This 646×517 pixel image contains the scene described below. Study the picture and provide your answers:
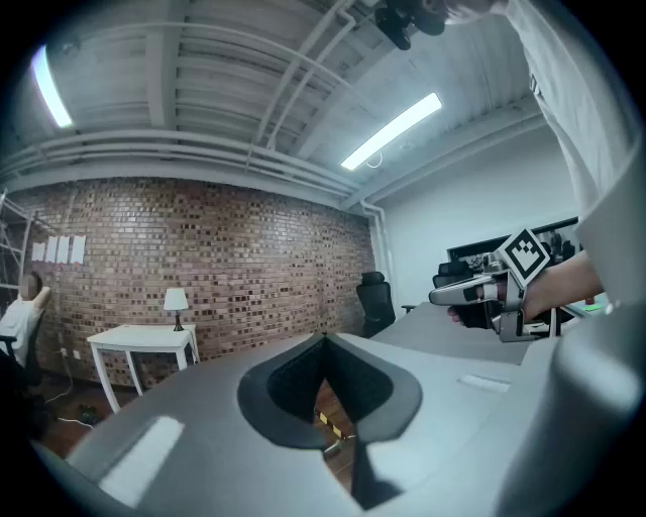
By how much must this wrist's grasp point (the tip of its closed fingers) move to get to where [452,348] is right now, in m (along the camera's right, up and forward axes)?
(0.534, -0.329, 0.347)

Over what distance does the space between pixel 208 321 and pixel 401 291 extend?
2807 mm

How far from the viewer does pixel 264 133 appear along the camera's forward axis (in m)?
1.46

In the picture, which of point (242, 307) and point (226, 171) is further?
point (226, 171)

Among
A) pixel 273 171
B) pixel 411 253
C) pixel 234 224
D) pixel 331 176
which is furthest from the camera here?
pixel 411 253

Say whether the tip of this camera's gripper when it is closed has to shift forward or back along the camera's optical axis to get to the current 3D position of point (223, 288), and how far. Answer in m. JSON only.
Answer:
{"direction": "forward", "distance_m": 1.316}

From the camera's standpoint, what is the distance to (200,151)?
1.15 meters

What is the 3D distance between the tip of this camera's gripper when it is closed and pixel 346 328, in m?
2.46

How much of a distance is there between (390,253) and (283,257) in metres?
1.76

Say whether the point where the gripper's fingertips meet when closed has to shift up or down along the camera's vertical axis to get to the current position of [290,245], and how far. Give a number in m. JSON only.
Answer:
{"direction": "up", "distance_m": 0.204}

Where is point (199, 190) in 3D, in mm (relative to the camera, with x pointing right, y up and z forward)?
(-1431, 781, 1403)

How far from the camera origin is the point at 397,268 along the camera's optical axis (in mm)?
2536

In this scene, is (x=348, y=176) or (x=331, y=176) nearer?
(x=331, y=176)

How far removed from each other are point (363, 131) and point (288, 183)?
1307 mm

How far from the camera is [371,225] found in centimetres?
312.5

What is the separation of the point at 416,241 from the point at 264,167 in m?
2.54

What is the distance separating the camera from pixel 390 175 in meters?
1.96

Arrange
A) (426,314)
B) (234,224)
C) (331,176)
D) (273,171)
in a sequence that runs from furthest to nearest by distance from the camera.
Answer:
(331,176) → (273,171) → (234,224) → (426,314)

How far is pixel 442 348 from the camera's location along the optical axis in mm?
488

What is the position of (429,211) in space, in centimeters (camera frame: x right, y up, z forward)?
(173.4, 73.9, 210.7)

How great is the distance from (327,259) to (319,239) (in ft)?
1.05

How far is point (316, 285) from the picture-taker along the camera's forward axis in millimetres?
2111

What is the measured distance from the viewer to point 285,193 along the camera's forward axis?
2089 millimetres

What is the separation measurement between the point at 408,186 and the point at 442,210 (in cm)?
77.0

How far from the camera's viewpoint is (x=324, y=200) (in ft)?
8.26

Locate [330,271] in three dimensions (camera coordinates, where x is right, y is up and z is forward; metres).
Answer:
(0.128, -0.215, 2.314)
